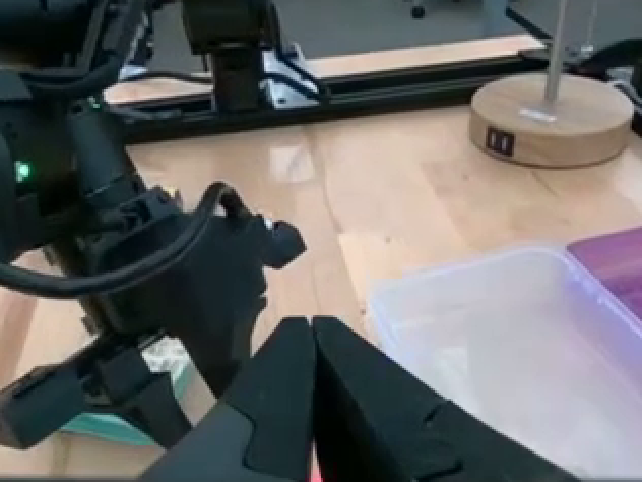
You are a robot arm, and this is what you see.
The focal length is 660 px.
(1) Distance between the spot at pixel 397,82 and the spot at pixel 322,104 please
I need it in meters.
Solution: 0.097m
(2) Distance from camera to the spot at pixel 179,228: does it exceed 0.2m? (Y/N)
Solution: Y
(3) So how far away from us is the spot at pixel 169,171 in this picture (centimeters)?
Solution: 62.4cm
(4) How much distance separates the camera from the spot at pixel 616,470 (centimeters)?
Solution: 34.8cm
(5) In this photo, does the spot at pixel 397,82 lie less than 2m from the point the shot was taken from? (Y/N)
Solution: Y
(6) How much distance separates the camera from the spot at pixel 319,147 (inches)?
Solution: 25.7in
